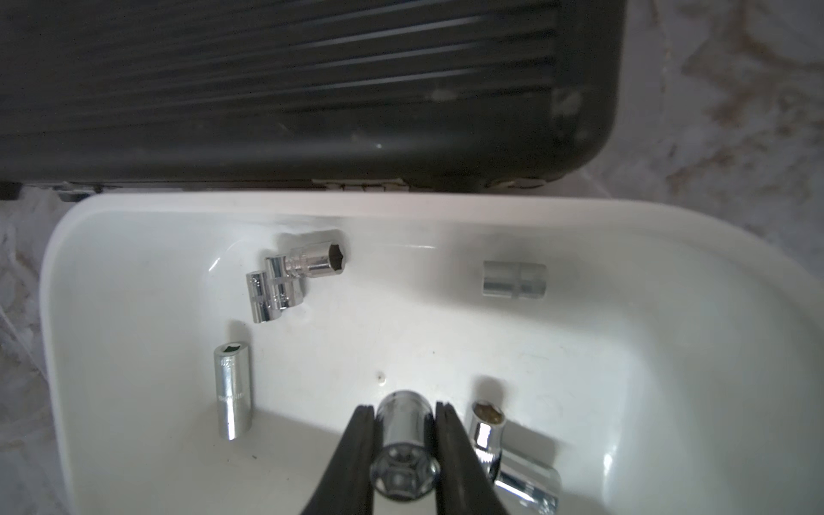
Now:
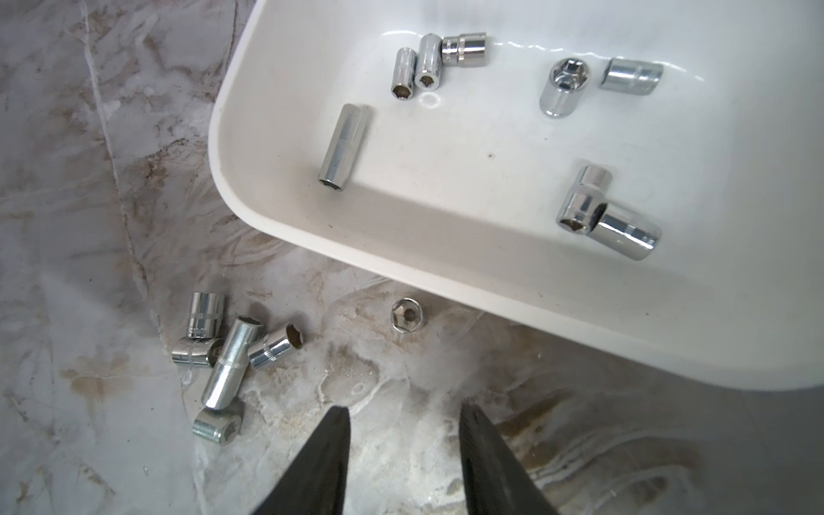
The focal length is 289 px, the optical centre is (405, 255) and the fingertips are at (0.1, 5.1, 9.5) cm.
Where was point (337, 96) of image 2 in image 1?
[207, 320]
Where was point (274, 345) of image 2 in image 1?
out of view
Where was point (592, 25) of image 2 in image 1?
[448, 228]
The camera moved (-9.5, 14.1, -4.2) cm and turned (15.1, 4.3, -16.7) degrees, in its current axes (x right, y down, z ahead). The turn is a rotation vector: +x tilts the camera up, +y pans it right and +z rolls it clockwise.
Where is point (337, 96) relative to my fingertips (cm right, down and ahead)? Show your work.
Same point in image 1: (207, 320)
Lens distortion: small
With the camera's turn undone = (207, 320) rotated by (-15.1, -4.3, 16.7) degrees = (133, 338)
Shift in y = 338 - 96 = 242 px
Pixels from centre = 338 - 255 = 83 px
Depth = (focal length * move down - pixels from centre * move ahead) / shift = (289 * 14.1 - 83 * (-4.2)) / 242 = (4074.9 - (-348.6)) / 242 = 4423.5 / 242 = 18.3 cm
Right of the camera ≈ -4.3 cm
Down from the camera ≈ -9.4 cm
From the fingertips = (right, down, depth) - fingertips = (-4.3, -9.4, 18.3) - (0.1, 5.1, 9.5) = (-4.4, -14.5, 8.8) cm
Between the fingers? no
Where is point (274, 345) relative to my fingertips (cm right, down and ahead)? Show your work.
Same point in image 1: out of view, so can't triangulate
Depth by eye ≈ 16.3 cm
Right of the camera ≈ -7.4 cm
Down from the camera ≈ 4.7 cm
From the fingertips = (right, down, depth) - fingertips = (-7.4, 4.7, 16.3) - (0.1, 5.1, 9.5) = (-7.5, -0.4, 6.8) cm
Between the fingers? no
